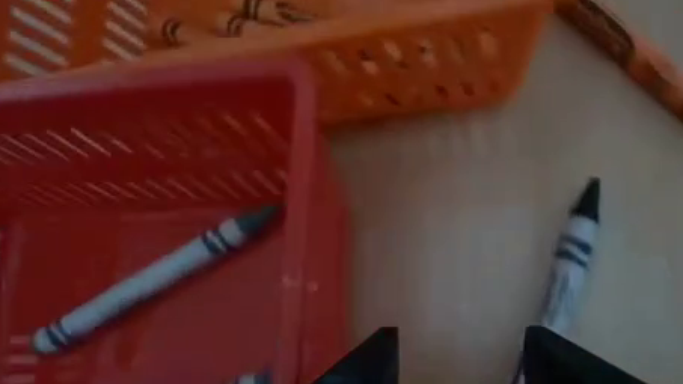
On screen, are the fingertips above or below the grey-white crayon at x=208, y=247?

The fingertips appear below the grey-white crayon at x=208, y=247 in the photo.

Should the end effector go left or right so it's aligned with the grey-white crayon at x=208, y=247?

Should be left.

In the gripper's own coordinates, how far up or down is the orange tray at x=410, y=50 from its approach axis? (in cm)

Shift 6.1 cm up.

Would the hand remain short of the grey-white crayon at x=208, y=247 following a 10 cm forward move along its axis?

no

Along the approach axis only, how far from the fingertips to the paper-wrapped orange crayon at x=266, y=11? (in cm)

Approximately 8.8 cm.

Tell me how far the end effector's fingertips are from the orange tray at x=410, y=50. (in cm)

Distance is 6.5 cm.

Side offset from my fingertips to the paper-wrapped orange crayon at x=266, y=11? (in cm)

Maybe 6.1 cm left.

